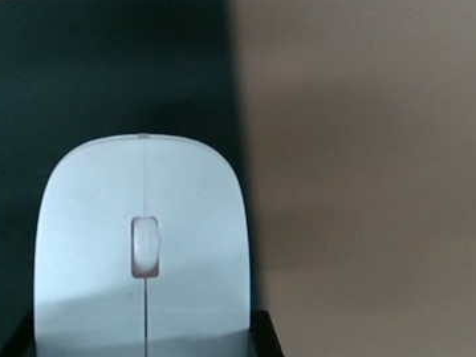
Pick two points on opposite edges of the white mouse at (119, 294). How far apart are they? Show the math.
Real span ≈ 5.7 cm
Edges: (33, 294), (248, 294)
Span in the image = 248 − 33 = 215 px
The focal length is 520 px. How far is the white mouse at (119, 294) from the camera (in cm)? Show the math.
Distance from the camera = focal length × real span / span in the image = 520 × 5.7 / 215 = 13.8 cm
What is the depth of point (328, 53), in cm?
19.7
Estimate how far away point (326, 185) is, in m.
0.22
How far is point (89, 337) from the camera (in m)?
0.13
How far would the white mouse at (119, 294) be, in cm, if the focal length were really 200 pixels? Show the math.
Distance from the camera = focal length × real span / span in the image = 200 × 5.7 / 215 = 5.3 cm
